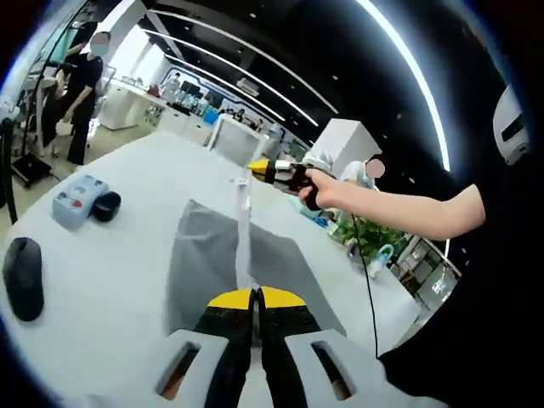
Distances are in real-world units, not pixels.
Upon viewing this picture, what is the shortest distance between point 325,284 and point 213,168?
2.116ft

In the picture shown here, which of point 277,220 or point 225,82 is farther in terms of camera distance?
point 225,82

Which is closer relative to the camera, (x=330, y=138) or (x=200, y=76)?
(x=330, y=138)

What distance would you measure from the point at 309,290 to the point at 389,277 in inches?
50.86

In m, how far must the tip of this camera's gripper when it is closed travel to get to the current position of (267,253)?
0.312

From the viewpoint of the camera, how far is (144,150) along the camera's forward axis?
495 mm

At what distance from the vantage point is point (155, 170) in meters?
0.435

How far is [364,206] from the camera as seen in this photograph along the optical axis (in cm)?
29.1

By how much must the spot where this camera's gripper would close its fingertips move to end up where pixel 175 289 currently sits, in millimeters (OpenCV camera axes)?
(-115, 60, 79)

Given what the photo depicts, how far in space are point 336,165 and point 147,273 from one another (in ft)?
11.881

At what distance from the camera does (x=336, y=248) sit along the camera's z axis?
34.24 inches

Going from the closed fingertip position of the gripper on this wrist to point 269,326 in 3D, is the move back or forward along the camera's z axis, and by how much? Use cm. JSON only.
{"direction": "back", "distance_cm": 5.9}

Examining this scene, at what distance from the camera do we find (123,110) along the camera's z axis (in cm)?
205.4

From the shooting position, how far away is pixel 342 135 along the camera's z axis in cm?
332.5

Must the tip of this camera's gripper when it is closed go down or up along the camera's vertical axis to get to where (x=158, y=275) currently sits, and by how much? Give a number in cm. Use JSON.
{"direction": "down", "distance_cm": 4.4}

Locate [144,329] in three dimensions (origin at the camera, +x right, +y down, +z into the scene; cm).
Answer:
(-12.8, 13.2, 12.7)

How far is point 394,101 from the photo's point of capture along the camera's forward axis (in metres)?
1.843

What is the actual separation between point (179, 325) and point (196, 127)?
2.651m

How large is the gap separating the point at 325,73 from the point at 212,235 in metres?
3.473

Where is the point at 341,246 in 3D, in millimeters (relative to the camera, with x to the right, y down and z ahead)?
(470, 236, 995)

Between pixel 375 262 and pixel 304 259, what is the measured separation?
584 mm

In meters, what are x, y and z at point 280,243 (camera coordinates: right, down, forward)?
(0.050, 0.109, 0.525)

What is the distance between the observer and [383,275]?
1.059 meters

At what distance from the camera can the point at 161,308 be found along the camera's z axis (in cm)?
16.6

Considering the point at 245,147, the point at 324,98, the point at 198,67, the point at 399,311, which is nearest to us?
the point at 399,311

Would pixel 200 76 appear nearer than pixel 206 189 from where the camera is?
No

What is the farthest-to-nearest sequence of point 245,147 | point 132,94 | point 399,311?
1. point 132,94
2. point 245,147
3. point 399,311
